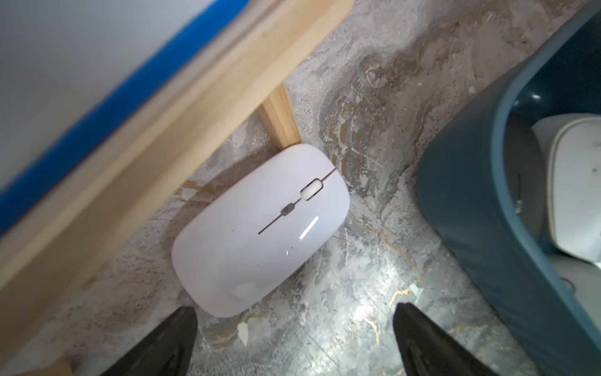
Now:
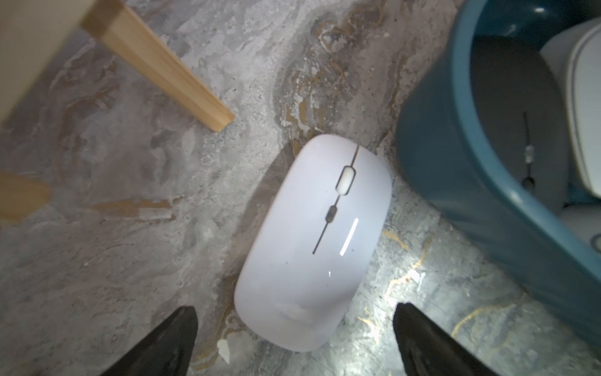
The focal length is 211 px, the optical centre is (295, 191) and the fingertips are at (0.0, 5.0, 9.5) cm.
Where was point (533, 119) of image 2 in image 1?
[524, 180]
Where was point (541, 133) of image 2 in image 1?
[528, 192]
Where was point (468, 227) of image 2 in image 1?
[463, 254]
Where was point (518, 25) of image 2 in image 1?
[519, 103]
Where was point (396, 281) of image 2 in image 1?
[399, 292]
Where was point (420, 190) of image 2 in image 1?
[429, 218]
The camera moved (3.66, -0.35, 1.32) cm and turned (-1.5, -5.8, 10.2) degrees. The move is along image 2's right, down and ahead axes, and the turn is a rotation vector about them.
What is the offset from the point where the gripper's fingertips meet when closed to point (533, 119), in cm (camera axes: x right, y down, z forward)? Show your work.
Match in image 1: (524, 180)
Lens distortion: small
With the camera's turn undone = (524, 180) rotated by (1.5, 5.8, -10.2) degrees = (570, 125)
Parallax in x = 570 - 533 = 37 px
Pixels from centre = 570 - 295 = 275 px
Depth = (focal length * move right - pixels from centre * move ahead) / parallax = (211 * 3.66 - 275 * 1.32) / 37 = (772.26 - 363) / 37 = 409.26 / 37 = 11.1 cm
Right of the camera ~ 12.6 cm
Down from the camera ~ -3.6 cm
From the fingertips = (right, down, depth) - fingertips = (12.6, -3.6, 11.1) - (0.0, 5.0, 9.5) = (12.6, -8.6, 1.6) cm
Would closing now pinch that exact spot? no
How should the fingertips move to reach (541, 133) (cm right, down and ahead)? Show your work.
Match in image 1: (528, 192)
Lens distortion: small
With the camera's turn undone = (528, 192) rotated by (1.5, 5.8, -10.2) degrees = (578, 137)
Parallax in x = 578 - 541 = 37 px
Pixels from centre = 578 - 295 = 283 px
Depth = (focal length * move right - pixels from centre * move ahead) / parallax = (211 * 3.66 - 283 * 1.32) / 37 = (772.26 - 373.56) / 37 = 398.7 / 37 = 10.8 cm
Right of the camera ~ 12.6 cm
Down from the camera ~ -2.8 cm
From the fingertips = (right, down, depth) - fingertips = (12.6, -2.8, 10.8) - (0.0, 5.0, 9.5) = (12.6, -7.8, 1.3) cm
Would closing now pinch that exact spot? no
